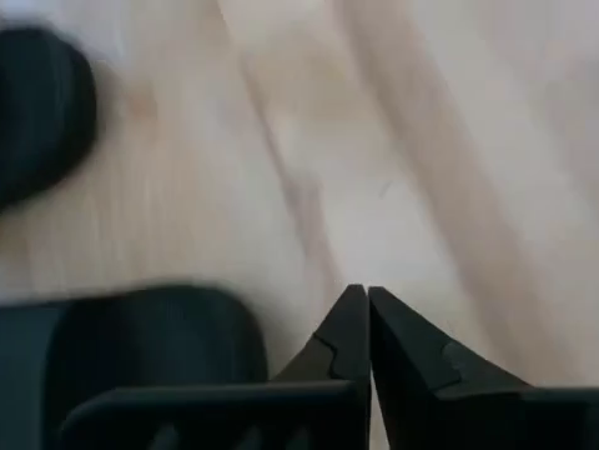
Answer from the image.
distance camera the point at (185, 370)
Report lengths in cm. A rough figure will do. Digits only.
14
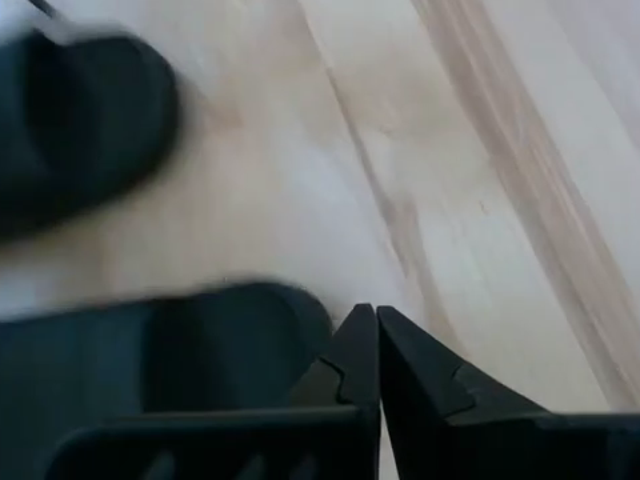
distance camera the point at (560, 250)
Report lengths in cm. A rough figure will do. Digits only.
15
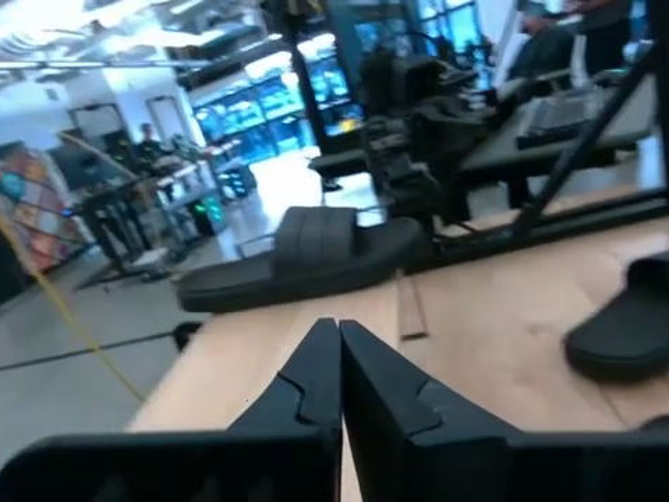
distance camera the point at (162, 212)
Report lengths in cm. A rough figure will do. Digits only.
492
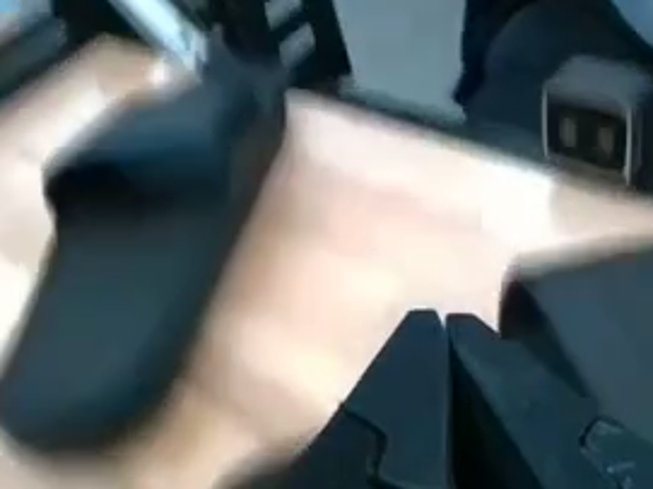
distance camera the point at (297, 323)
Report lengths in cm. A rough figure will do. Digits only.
36
